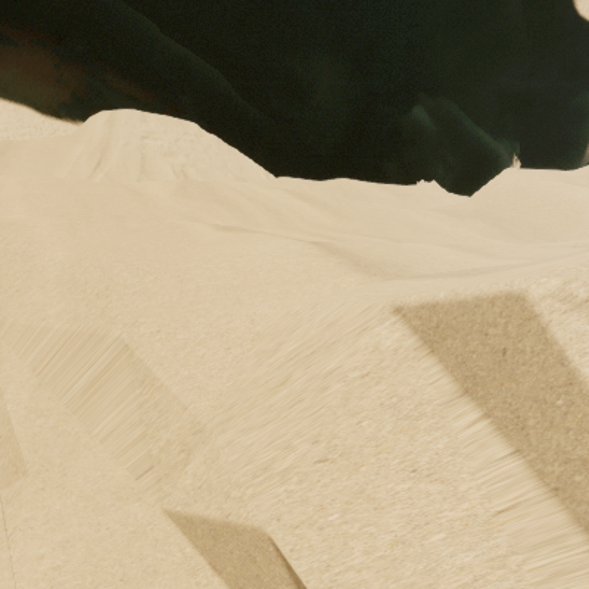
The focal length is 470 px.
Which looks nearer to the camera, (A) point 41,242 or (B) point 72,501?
(B) point 72,501

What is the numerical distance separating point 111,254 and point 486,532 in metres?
2.32

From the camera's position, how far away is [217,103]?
31759mm

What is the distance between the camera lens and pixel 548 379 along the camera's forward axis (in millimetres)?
1012

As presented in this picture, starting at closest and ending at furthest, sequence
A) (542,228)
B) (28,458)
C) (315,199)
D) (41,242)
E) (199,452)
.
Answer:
(199,452) → (28,458) → (41,242) → (542,228) → (315,199)

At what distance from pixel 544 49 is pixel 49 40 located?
37440 millimetres

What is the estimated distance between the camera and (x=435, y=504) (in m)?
1.20

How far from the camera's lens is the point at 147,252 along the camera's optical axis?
9.26 feet

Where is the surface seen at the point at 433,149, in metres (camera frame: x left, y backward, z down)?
(-10.52, -34.65, -11.08)

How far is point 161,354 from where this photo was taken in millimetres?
2098

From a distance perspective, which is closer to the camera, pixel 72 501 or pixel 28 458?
pixel 72 501

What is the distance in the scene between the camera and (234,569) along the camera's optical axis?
5.66 ft

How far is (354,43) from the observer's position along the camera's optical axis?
31.3m

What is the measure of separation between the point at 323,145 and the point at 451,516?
34.9m

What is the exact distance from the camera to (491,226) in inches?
203

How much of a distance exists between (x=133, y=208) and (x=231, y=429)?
4203 mm

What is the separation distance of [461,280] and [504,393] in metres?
0.48

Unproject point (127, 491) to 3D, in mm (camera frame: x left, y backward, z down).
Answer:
(747, -2209, 864)

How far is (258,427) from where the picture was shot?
5.41 feet

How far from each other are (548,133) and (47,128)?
45.1 metres

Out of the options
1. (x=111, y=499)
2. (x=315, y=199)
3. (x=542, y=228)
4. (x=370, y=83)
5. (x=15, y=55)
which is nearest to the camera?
(x=111, y=499)

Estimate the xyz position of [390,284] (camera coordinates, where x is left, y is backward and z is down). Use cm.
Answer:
(-35, -174, -4)

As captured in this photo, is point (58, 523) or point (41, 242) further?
point (41, 242)
